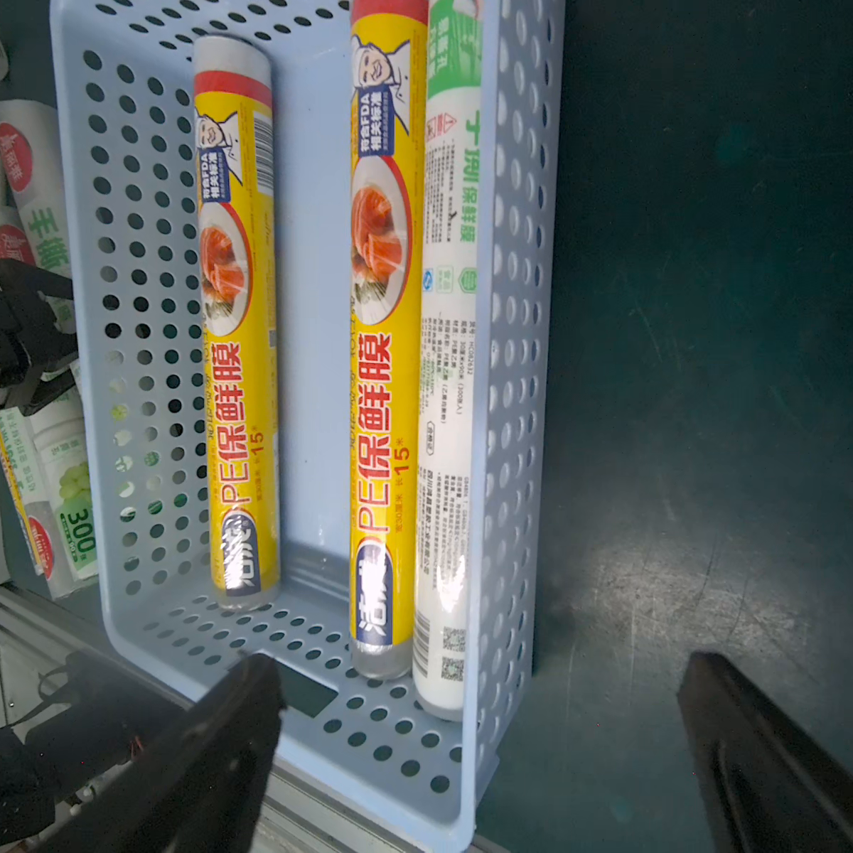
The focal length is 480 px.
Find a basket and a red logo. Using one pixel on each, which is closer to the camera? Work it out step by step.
Basket: pixel (407, 765), depth ≈ 20.5 cm
Red logo: pixel (13, 149), depth ≈ 36.5 cm
Depths: 20.5 < 36.5
Answer: basket
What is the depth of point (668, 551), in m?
0.210
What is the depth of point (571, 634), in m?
0.235
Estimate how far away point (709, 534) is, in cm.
20.2
